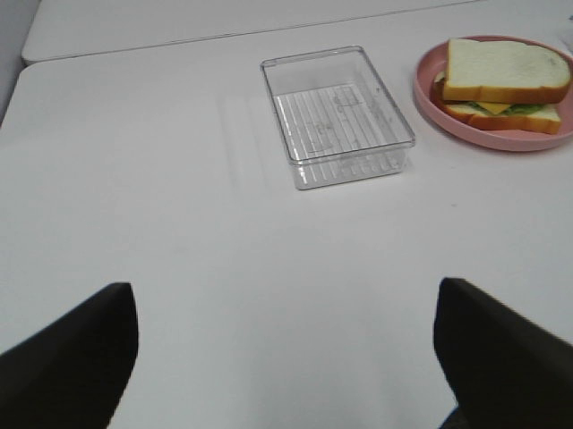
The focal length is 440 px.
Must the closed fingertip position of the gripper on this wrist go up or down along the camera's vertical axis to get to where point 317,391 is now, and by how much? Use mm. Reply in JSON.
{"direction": "down", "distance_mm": 118}

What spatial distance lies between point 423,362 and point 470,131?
0.266 metres

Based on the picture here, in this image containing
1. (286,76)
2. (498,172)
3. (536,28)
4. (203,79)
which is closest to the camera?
(498,172)

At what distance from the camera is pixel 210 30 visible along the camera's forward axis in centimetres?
70.4

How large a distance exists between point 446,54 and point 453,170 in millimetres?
202

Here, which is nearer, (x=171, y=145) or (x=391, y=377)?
(x=391, y=377)

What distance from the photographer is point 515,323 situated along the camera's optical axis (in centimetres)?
9.3

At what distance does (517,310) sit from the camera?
0.376 metres

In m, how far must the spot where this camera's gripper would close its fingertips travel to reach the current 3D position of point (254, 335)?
0.265

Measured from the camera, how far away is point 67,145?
539mm

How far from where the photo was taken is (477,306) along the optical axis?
0.327 ft

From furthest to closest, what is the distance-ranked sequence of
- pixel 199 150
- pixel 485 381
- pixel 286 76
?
pixel 286 76 > pixel 199 150 > pixel 485 381

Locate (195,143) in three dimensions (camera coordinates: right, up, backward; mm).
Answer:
(-107, 62, -532)

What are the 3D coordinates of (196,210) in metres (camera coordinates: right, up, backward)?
(-0.092, -0.016, -0.463)

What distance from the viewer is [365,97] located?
0.569 metres

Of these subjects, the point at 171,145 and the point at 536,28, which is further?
the point at 536,28

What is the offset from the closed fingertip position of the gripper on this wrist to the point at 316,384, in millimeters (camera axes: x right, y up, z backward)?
(25, -115, -222)

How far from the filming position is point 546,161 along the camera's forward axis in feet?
1.603

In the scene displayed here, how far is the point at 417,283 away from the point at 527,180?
0.185 metres

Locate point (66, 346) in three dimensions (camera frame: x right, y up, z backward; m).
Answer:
(-0.042, -0.029, -0.085)

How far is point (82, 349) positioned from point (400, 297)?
335 mm

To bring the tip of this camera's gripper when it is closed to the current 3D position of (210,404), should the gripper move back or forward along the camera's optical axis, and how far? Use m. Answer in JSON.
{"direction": "forward", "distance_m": 0.216}

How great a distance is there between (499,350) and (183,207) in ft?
1.330

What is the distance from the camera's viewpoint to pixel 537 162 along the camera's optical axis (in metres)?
0.489

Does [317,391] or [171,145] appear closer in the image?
[317,391]

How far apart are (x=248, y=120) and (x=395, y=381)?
34.6 centimetres

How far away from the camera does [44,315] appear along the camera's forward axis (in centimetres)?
39.2
